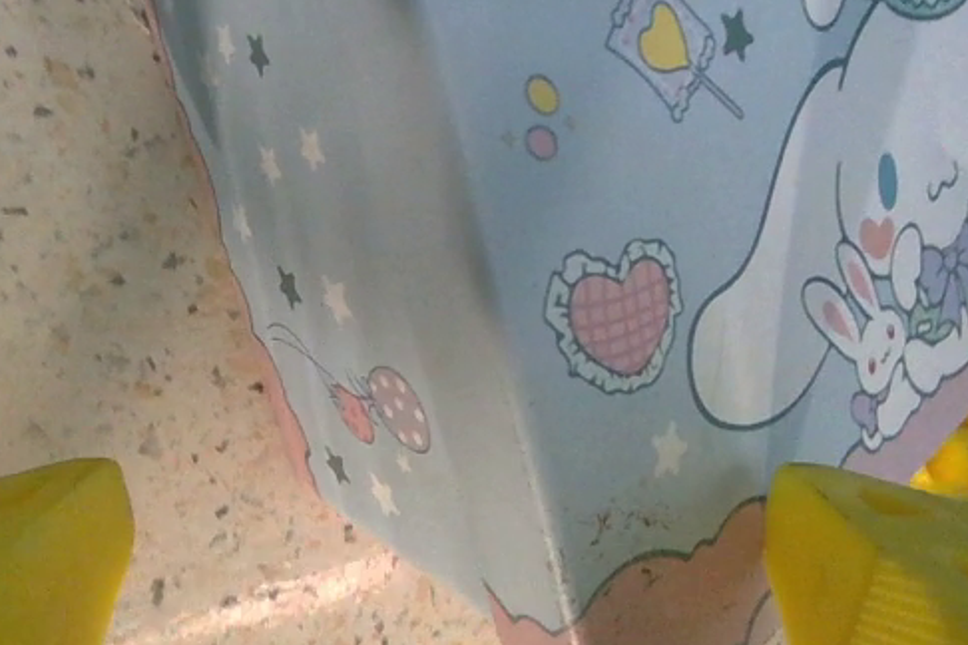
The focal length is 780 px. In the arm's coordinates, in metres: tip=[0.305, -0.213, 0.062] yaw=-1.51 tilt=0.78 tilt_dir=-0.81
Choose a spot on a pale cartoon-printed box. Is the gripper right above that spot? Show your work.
Pale cartoon-printed box: at (620, 78)
Spot straight below the gripper: (442, 502)
Offset right in the image ≈ 0.004 m
Offset up in the image ≈ 0.048 m
Image right, in the arm's axes = (cos(yaw), sin(yaw)) = (cos(-1.51), sin(-1.51)) = (0.061, -0.998)
Image up, in the arm's axes = (-sin(yaw), cos(yaw)) = (0.998, 0.061)
Move = offset right * image right + offset up * image up = 0.004 * (0.061, -0.998) + 0.048 * (0.998, 0.061) = (0.048, -0.001) m
New position = tip + move = (0.305, -0.213) + (0.048, -0.001) = (0.353, -0.214) m
Distance to move = sqrt(0.048^2 + (-0.001)^2) = 0.048 m
Lined up (within 0.02 m)? 0.048 >= 0.02, so no
